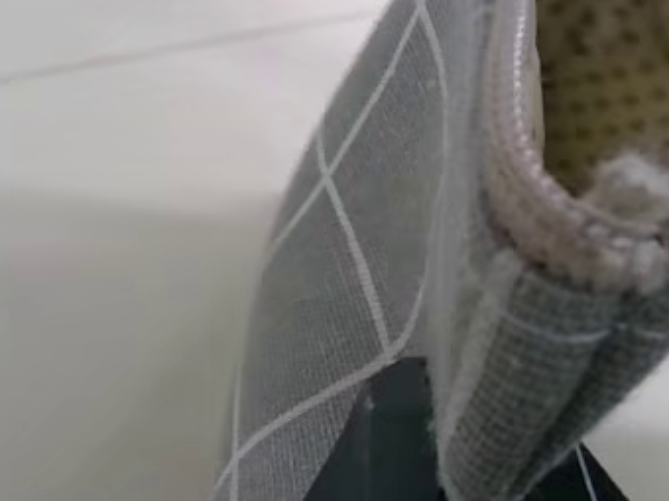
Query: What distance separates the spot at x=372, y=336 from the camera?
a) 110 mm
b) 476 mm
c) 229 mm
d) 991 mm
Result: a
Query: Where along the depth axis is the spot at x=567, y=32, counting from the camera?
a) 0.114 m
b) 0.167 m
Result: a
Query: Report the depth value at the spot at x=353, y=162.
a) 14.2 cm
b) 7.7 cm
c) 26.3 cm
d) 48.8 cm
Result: a
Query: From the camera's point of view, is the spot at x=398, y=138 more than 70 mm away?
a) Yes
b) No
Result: a
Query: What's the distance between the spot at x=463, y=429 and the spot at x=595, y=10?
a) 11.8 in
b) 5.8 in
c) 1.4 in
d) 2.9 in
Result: d
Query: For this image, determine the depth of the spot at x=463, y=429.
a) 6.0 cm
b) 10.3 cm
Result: a
